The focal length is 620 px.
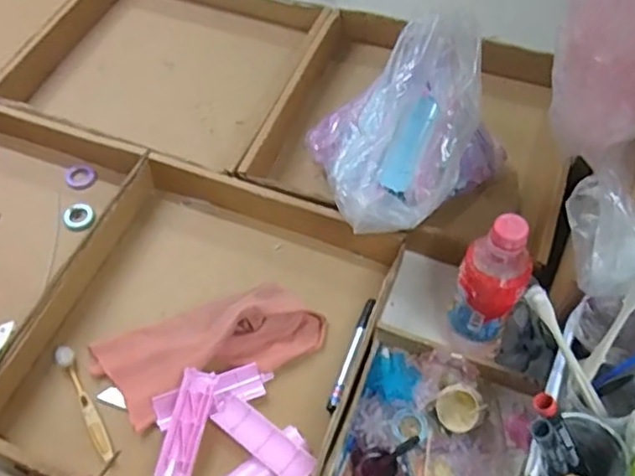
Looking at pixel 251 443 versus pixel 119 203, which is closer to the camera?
pixel 251 443

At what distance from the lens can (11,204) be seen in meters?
0.798

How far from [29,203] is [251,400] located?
400 mm

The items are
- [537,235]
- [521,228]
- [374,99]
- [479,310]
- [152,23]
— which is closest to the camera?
[521,228]

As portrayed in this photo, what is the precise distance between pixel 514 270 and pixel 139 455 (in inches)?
16.07

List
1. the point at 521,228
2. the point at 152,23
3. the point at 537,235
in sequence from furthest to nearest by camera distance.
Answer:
the point at 152,23
the point at 537,235
the point at 521,228

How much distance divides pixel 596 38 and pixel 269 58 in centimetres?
65.4

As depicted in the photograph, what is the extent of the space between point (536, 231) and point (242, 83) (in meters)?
0.525

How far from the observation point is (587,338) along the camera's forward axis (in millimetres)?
510

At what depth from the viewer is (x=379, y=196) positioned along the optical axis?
0.626m

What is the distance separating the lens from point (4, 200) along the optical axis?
2.634 ft

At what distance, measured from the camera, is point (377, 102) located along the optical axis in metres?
0.658

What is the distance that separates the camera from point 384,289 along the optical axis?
2.248ft

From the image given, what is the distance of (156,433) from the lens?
2.089 ft

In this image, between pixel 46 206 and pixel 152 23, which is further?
pixel 152 23

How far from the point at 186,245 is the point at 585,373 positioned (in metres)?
0.476

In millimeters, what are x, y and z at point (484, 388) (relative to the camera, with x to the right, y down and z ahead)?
(178, 161, 663)

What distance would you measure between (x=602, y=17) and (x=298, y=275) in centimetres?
44.6

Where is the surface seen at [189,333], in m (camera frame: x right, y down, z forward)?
(-0.141, 0.106, 0.683)

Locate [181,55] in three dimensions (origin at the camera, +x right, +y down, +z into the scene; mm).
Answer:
(-220, -296, 1006)

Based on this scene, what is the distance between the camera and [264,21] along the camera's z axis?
994 millimetres

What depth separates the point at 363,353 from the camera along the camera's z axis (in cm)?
64.9

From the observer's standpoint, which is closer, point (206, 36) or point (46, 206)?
point (46, 206)
